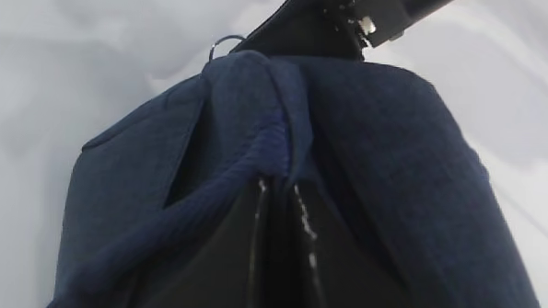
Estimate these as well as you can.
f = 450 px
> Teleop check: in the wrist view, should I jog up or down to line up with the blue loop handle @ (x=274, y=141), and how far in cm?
up by 2.4 cm
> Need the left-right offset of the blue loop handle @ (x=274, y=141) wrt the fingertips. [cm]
left by 0.1 cm
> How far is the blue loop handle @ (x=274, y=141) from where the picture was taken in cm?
about 10.6 cm
